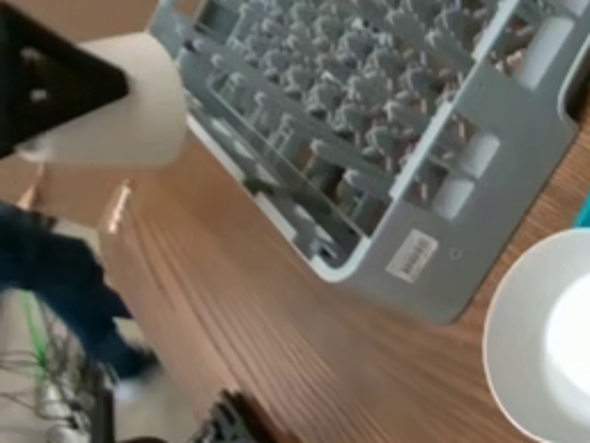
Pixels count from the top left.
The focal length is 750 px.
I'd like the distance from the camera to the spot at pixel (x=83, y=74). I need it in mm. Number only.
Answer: 404
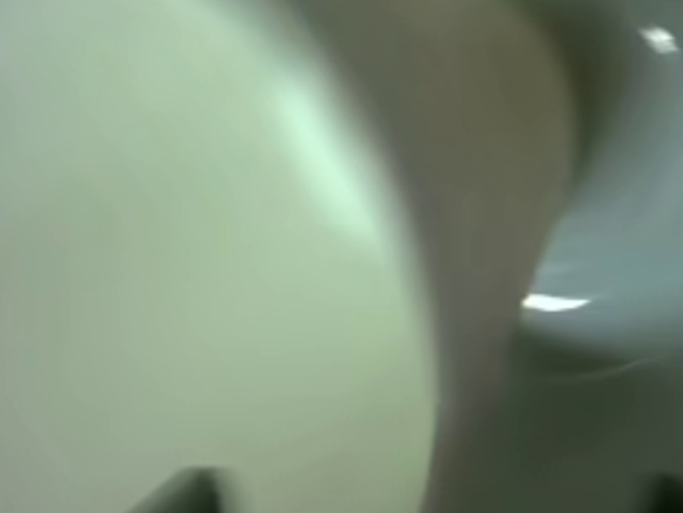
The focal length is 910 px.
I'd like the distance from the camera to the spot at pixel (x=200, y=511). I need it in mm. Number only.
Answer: 86
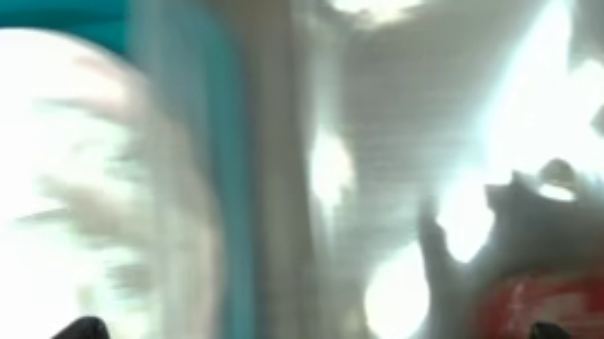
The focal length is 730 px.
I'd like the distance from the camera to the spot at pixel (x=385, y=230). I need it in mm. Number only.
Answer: 259
